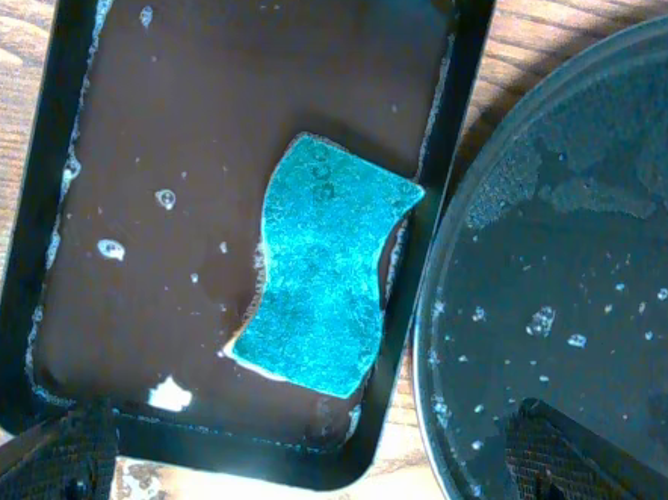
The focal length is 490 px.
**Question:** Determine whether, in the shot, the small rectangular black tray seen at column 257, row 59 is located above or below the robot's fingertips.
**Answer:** Above.

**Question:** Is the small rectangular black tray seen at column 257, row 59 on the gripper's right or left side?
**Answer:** Left.

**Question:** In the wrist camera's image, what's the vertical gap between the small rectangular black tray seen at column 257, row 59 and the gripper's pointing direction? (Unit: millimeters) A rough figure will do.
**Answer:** Up 50 millimeters.

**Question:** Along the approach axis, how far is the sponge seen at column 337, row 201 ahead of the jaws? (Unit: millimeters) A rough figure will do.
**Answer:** 150 millimeters.

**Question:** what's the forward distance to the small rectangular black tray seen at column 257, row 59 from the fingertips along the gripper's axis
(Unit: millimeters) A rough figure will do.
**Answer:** 193 millimeters.

